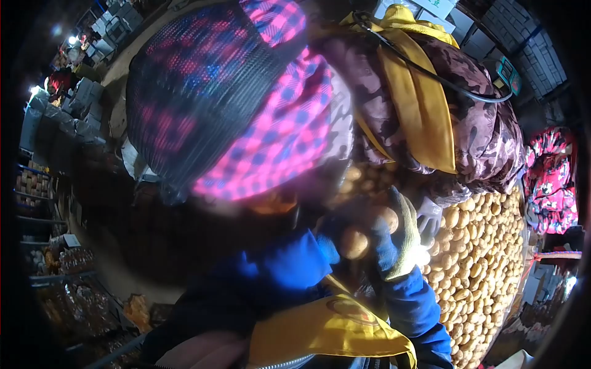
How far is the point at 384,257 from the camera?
0.247 m

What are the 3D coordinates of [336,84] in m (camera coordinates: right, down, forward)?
(0.034, -0.100, 0.169)

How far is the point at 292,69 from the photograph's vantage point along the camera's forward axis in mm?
131

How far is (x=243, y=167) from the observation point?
0.144 metres

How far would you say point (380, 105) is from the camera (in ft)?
0.540

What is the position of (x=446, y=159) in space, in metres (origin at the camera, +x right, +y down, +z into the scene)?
(0.147, -0.025, 0.151)

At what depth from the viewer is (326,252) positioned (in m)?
0.292

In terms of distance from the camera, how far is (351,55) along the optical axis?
6.04 inches

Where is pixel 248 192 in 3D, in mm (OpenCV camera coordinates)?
(-61, 10, 207)

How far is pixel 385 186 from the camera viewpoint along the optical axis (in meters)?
0.609

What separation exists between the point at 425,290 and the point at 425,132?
10.46 inches

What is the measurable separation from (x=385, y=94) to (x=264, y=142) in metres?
0.123

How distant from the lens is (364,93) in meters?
0.164

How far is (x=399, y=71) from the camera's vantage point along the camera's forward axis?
0.452 ft
